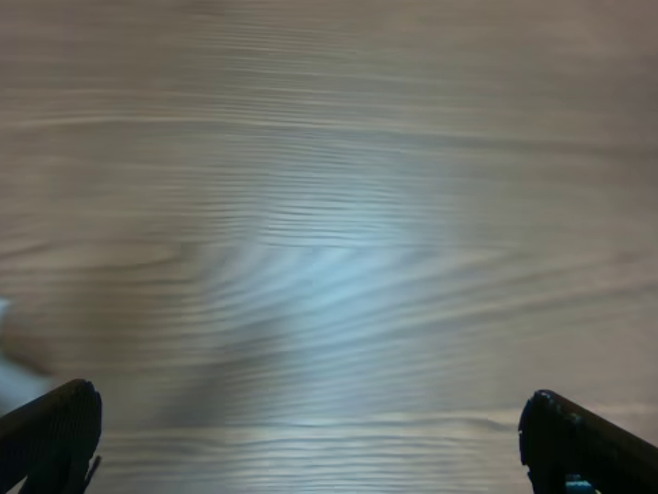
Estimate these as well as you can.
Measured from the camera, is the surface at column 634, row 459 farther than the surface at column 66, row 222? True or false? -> False
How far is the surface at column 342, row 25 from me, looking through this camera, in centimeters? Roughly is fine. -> 35 cm
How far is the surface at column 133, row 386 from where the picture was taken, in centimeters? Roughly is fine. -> 29 cm
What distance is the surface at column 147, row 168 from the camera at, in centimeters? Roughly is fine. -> 31 cm
